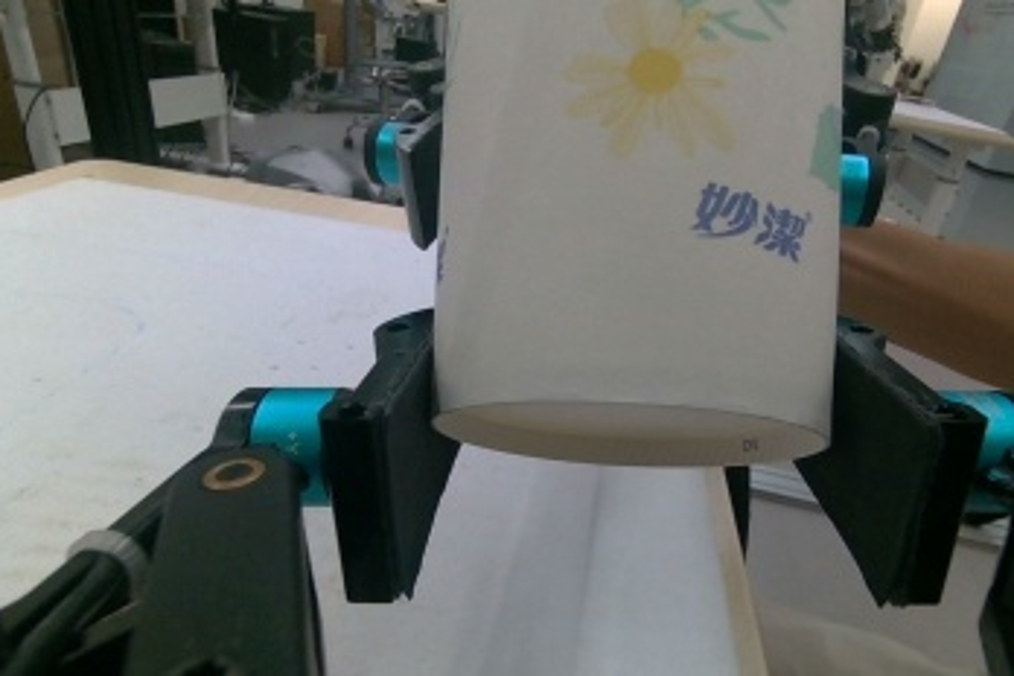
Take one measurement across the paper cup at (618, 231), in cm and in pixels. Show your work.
Real span ~ 4.5 cm
Opposite edges: (440, 228), (836, 235)
Apparent span = sqrt((836 - 440)**2 + (235 - 228)**2) = 396 px
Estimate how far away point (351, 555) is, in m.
0.07
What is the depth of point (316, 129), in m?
3.12
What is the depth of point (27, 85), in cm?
166.9
